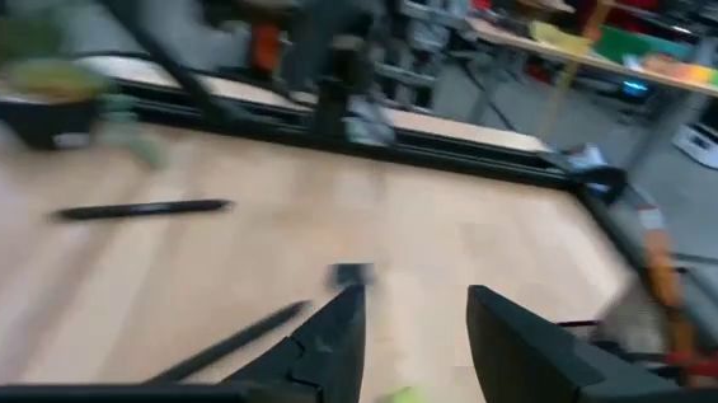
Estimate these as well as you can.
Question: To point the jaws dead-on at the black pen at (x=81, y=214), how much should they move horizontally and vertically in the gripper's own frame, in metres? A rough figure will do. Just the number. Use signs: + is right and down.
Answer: [-0.26, 0.05]

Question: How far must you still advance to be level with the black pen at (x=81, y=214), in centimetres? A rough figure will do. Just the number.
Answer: 24

